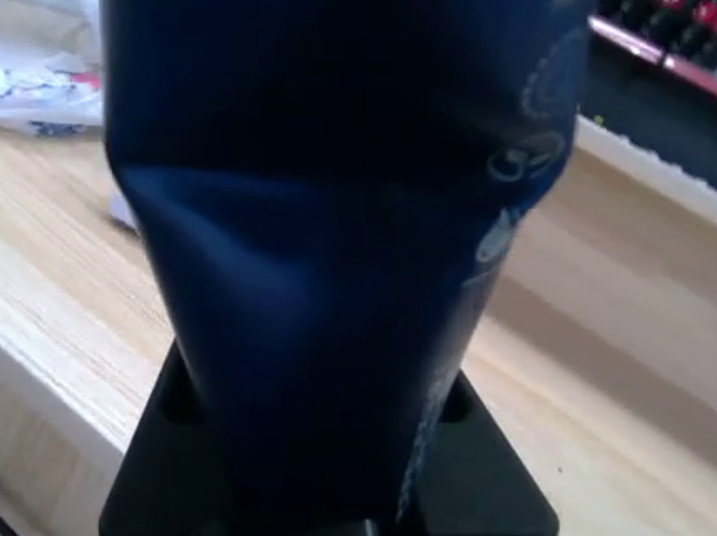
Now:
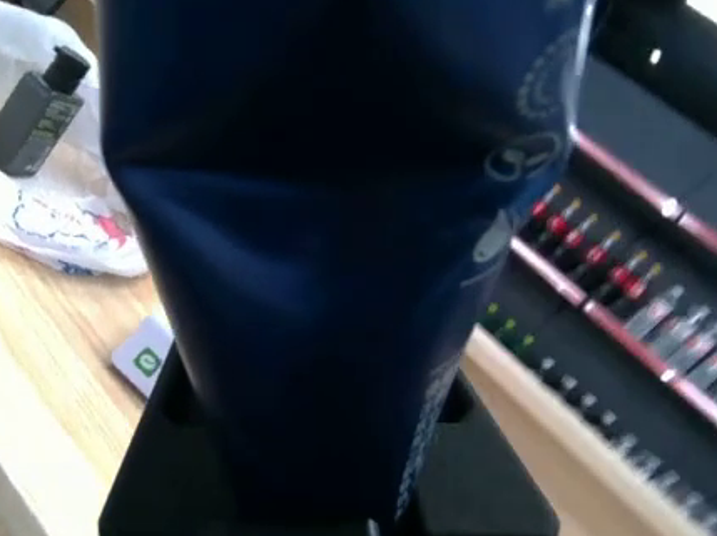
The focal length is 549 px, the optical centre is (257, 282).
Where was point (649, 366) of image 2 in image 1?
out of view
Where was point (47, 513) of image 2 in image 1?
[62, 378]
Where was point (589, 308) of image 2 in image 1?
[670, 64]
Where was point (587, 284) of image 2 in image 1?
[663, 37]
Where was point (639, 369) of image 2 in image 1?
out of view
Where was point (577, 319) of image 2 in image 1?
[657, 81]
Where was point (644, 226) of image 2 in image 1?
out of view
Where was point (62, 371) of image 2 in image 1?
[56, 235]
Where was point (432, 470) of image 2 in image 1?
on the gripper
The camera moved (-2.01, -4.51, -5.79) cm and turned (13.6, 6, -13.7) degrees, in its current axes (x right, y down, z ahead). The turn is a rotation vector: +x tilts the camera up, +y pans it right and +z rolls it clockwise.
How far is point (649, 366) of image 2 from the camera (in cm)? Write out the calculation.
Same point in image 1: out of view, so can't triangulate
Depth ~ 183.7 cm
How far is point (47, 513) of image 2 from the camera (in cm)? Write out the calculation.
Same point in image 1: (62, 378)
Lens distortion: small
Corrected for the turn = (62, 378) rotated by (-13.6, -6, 13.7) degrees = (-57, 464)
Parallax in x = -57 - 47 = -104 px
Pixels from centre = -57 - 257 = -314 px
Depth = (focal length * move right - pixels from centre * move ahead) / parallax = (549 * (-2.01) - (-314) * (-5.79)) / (-104) = (-1103.49 - 1818.06) / (-104) = -2921.55 / (-104) = 28.1 cm
